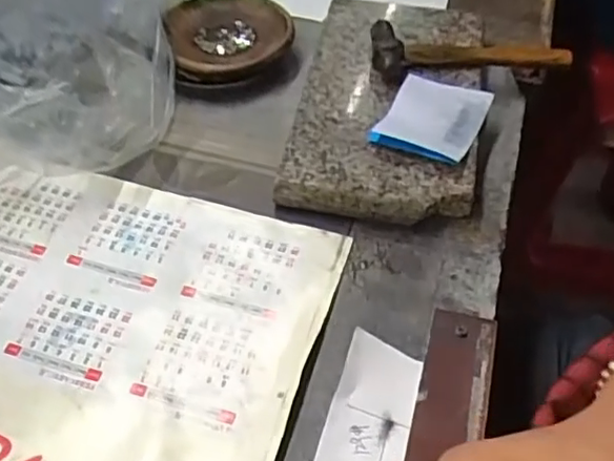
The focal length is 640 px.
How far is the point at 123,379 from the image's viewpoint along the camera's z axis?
354mm

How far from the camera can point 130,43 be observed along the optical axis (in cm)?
54.0

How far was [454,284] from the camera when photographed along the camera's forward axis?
1.329ft

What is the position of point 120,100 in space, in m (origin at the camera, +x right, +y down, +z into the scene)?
(-0.142, -0.099, 0.482)

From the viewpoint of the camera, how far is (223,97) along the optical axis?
0.521m

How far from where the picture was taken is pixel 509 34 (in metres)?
0.604

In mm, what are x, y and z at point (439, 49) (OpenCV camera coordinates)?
(105, -143, 520)

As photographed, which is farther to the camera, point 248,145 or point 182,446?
point 248,145

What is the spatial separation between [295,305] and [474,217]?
0.467 ft

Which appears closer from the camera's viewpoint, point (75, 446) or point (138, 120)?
point (75, 446)

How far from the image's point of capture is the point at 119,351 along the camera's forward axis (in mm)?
364

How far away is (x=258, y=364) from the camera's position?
0.359 metres

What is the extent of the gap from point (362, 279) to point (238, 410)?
118 millimetres

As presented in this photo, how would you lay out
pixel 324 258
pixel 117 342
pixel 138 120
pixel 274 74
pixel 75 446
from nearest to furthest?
1. pixel 75 446
2. pixel 117 342
3. pixel 324 258
4. pixel 138 120
5. pixel 274 74

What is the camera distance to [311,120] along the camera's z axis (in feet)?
1.555

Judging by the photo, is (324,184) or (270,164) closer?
(324,184)

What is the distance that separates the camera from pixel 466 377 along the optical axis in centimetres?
35.6

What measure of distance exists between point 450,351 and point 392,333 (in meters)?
0.035

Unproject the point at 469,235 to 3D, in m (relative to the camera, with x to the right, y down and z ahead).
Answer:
(0.108, 0.004, 0.434)

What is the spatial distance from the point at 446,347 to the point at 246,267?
133 mm

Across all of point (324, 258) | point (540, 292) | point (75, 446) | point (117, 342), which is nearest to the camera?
point (75, 446)

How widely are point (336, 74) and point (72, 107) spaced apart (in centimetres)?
20.4

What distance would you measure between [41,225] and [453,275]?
0.911 feet
